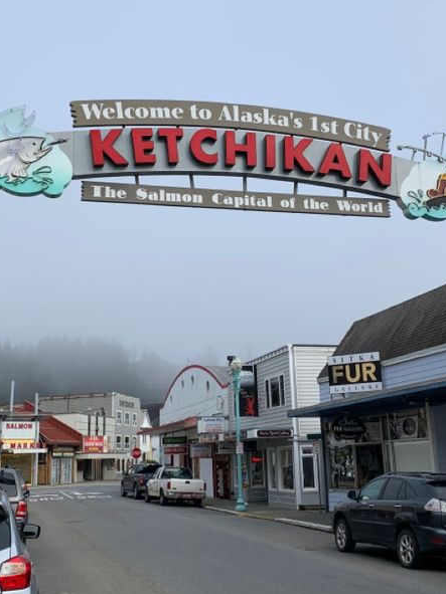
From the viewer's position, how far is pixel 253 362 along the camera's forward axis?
3529cm

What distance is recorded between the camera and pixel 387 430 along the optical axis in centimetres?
2291

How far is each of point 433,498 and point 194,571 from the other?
424 cm

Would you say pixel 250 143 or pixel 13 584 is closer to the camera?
pixel 13 584

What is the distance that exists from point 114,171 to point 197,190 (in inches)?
57.4

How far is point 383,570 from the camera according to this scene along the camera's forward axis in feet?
44.5

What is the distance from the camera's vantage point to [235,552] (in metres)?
16.4

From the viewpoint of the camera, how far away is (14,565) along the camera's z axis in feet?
19.0

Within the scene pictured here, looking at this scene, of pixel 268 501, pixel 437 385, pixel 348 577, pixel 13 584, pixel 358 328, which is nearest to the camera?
pixel 13 584

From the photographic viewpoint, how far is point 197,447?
141 feet

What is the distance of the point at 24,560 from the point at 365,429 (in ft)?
62.3

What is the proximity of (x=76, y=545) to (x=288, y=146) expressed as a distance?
1064cm

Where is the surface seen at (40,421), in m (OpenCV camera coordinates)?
(-18.22, 12.44, 79.39)

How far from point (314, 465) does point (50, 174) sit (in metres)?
20.6

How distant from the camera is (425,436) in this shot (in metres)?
20.8

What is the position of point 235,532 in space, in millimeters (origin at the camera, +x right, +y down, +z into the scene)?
(322, 6282, 21399)

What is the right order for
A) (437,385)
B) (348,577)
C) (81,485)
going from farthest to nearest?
1. (81,485)
2. (437,385)
3. (348,577)

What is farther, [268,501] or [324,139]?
[268,501]

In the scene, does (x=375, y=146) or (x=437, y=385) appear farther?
(x=437, y=385)

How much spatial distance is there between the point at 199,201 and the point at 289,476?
20575 mm

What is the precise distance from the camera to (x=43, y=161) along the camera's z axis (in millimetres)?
12730

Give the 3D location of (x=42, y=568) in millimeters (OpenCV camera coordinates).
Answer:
(-3283, 4940, 14579)

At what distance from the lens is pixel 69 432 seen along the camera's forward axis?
79.7m
